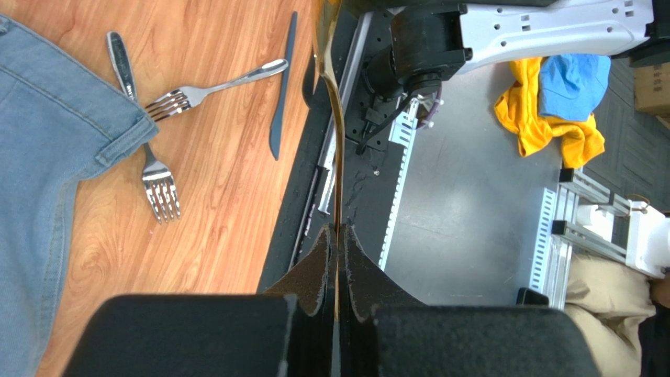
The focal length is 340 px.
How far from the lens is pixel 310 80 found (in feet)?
1.430

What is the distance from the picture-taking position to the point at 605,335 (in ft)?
2.472

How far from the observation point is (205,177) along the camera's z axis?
0.372m

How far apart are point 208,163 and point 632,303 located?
3.218 feet

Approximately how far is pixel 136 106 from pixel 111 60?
0.220 feet

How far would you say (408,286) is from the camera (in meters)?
0.497

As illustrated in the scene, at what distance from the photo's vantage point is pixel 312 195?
0.438 m

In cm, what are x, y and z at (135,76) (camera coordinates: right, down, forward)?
(-20.8, -11.8, 34.3)

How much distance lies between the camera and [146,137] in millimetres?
316

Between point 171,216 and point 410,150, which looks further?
point 410,150

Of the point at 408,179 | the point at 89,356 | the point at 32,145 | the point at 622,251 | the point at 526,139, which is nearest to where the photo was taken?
the point at 89,356

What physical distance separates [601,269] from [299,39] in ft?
2.557

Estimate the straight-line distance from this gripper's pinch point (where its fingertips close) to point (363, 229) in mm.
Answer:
313

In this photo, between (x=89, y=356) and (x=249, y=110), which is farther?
(x=249, y=110)

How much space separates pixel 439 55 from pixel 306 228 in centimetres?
24.8

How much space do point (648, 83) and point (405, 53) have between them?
10.767 feet

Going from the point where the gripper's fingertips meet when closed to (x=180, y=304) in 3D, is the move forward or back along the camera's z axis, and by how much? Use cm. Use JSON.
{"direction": "back", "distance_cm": 11.6}

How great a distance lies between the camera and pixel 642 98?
262.8 cm

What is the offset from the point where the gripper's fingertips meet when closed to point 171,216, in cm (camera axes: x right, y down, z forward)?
(-17.5, 0.7, 20.4)

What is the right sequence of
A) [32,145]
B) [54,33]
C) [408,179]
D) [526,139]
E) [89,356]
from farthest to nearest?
[526,139]
[408,179]
[54,33]
[32,145]
[89,356]

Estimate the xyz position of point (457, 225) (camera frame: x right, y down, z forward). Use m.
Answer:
(0.190, 0.054, 0.548)

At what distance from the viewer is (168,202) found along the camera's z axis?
352 millimetres

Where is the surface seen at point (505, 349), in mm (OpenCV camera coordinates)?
(15, 14, 31)

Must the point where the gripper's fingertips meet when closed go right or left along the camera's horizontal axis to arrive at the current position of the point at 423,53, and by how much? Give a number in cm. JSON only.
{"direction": "right", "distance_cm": 8.6}

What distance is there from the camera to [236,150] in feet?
1.276

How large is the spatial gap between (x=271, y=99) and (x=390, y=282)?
1.197 feet

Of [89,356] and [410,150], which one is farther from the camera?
[410,150]
